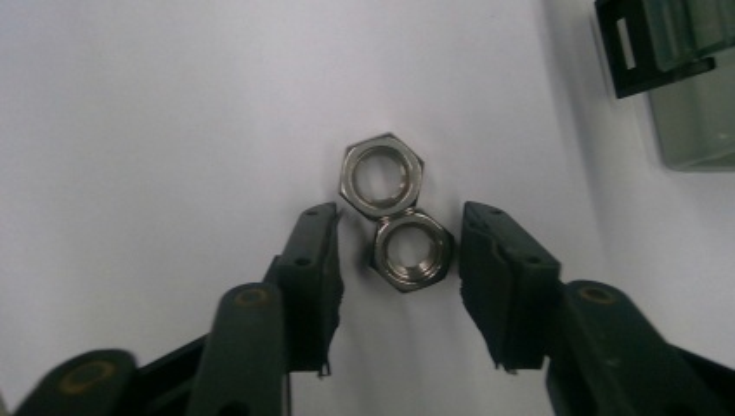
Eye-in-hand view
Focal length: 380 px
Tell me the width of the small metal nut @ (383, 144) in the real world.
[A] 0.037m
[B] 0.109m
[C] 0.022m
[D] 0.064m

C

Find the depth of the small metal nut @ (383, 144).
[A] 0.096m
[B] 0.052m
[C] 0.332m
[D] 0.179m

A

